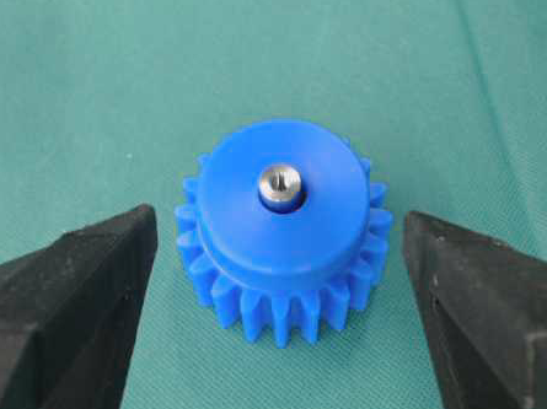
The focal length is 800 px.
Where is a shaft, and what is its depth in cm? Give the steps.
Location: (280, 184)
Endpoints: (282, 163), (282, 214)
Size in the image = 214 - 163 = 51 px
Real size ≈ 1.4 cm
Depth = focal length · real size / size in the image = 800 · 1.4 / 51 = 22.0 cm
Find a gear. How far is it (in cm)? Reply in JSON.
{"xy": [280, 247], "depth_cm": 21.7}
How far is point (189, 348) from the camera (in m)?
0.250
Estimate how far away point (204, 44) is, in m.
0.303
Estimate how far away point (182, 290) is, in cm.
25.8
